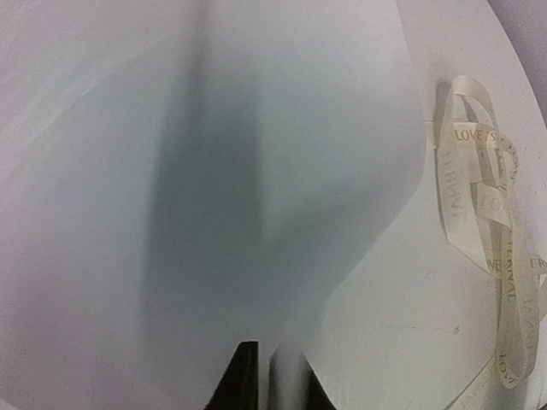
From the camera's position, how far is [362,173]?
182 millimetres

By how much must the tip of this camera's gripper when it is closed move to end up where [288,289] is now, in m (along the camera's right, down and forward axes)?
(0.009, -0.005, 0.065)

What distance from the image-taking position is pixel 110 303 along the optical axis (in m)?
0.14

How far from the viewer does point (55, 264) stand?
139mm

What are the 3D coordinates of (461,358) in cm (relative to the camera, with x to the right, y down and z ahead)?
(14.5, 11.5, 16.7)

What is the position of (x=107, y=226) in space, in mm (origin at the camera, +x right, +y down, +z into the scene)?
(-91, 12, 150)

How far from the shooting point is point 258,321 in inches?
6.01

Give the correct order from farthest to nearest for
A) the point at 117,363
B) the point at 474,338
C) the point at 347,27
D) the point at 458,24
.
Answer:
the point at 458,24 > the point at 347,27 > the point at 474,338 > the point at 117,363

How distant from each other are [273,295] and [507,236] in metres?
0.19

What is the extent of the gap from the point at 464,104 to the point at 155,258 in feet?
0.92

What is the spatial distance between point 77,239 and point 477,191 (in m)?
0.29

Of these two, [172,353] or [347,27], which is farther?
[347,27]

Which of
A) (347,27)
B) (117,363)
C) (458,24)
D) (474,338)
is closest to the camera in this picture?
(117,363)

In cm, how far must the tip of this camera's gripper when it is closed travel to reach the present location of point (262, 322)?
6.1

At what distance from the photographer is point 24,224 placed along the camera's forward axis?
140mm

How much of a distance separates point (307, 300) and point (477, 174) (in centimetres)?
17.9

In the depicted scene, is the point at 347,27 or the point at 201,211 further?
the point at 347,27

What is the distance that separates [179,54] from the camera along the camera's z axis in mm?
181

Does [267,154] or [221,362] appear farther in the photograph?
[267,154]

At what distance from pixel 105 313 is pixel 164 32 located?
19.5 cm

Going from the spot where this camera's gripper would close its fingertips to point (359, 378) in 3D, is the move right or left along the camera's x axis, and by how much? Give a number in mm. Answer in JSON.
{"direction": "right", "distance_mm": 54}

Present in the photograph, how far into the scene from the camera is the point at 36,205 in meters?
0.14

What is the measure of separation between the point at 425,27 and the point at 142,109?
282mm

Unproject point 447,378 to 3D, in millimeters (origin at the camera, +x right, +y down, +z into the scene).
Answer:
(132, 127, 162)

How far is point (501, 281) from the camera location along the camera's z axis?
18.7 cm

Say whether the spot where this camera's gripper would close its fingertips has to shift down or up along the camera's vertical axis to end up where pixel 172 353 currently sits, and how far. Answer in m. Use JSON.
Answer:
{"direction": "down", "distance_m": 0.029}

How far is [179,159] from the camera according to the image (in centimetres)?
16.5
